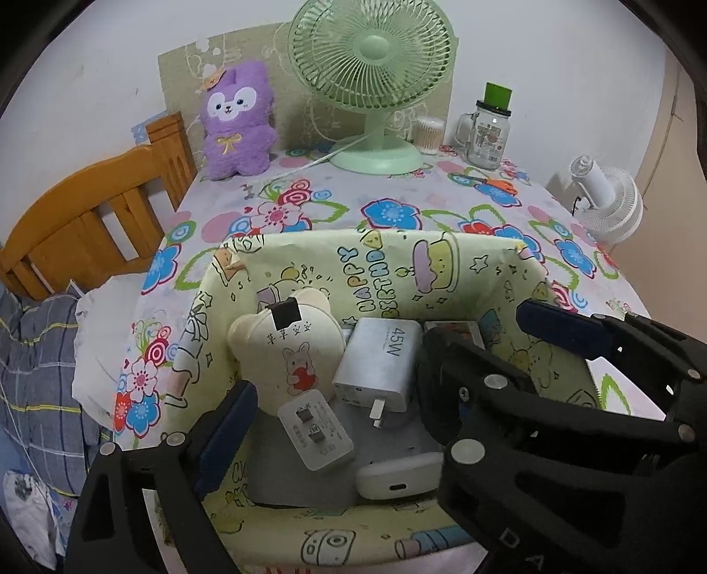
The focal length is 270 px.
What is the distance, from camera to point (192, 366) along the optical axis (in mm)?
102

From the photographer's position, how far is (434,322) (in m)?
0.20

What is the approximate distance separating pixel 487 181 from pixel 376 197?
235 mm

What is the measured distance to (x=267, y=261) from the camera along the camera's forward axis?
0.15 m

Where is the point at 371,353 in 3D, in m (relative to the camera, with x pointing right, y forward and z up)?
(0.009, 0.167, -0.028)

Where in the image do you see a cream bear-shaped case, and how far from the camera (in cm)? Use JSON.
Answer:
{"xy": [287, 348], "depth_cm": 15.5}

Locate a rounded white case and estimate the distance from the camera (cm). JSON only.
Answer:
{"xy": [397, 478], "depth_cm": 11.4}

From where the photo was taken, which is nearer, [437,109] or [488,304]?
[488,304]

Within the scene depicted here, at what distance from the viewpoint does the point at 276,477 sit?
0.15 metres

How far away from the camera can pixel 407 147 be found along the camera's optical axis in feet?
1.43

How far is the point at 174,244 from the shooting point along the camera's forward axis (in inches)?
11.66

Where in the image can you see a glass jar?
(488,132)

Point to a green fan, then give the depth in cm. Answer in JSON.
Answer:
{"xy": [371, 84], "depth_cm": 25.6}

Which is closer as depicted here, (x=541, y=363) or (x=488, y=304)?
(x=541, y=363)

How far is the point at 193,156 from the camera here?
424 mm

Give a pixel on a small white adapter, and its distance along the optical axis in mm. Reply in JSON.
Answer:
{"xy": [316, 434], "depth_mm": 123}

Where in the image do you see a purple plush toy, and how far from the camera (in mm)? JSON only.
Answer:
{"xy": [236, 118], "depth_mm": 328}

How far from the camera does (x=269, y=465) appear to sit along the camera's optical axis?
0.15 metres

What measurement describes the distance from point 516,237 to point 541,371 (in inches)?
10.12

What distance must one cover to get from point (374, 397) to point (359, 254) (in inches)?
3.33

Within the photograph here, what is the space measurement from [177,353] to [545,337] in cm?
17.5

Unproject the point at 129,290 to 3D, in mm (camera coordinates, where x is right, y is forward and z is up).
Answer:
(-373, 332, 30)

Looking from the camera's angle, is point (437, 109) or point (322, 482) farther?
point (437, 109)
